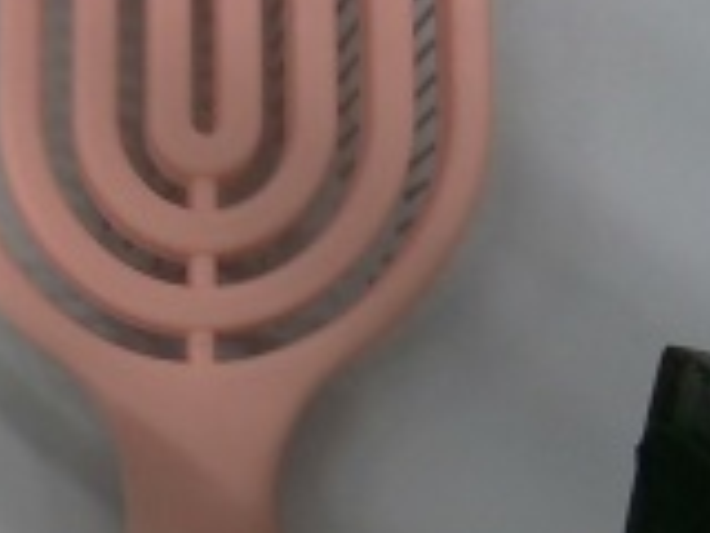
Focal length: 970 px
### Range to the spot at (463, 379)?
15.6 cm.

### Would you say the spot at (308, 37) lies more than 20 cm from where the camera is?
No.

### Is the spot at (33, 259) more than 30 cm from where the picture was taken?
No.

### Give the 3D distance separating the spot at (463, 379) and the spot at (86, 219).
6.5 cm.

